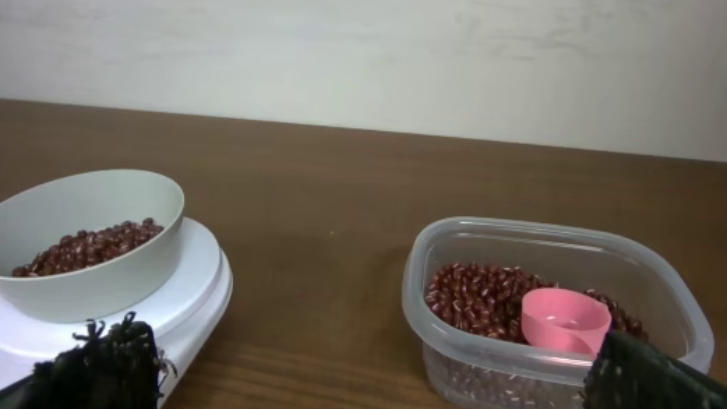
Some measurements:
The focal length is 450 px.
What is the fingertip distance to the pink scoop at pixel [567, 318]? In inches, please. About 7.8 inches.
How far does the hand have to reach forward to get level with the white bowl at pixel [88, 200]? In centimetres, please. About 22.1 centimetres.
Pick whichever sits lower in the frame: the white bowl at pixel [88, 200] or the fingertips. The fingertips.
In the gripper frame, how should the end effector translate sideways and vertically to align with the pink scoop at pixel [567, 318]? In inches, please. 4.1 inches right, then 4.2 inches down.
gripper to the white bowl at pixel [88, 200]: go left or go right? Left.
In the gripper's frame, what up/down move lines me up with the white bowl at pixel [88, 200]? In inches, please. 3.0 inches down.
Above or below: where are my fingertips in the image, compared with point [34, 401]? Above.
